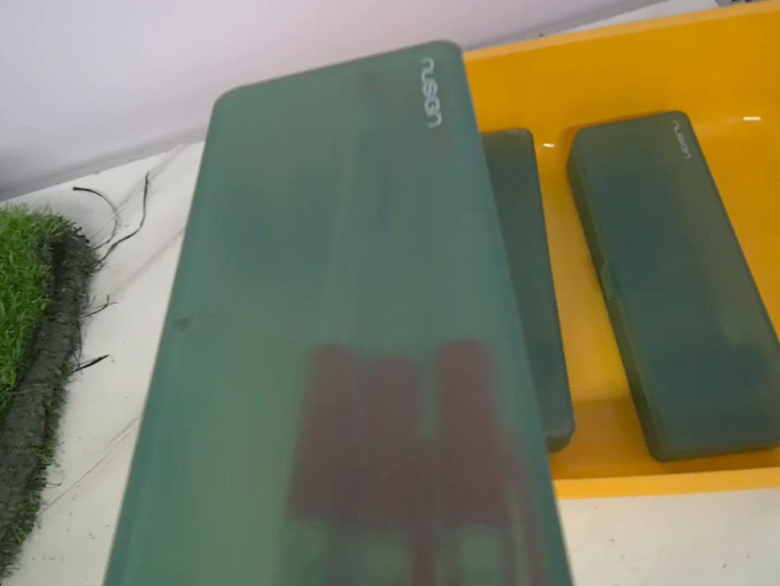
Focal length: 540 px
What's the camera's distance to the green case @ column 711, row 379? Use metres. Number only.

0.278

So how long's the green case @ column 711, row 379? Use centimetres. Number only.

19.4

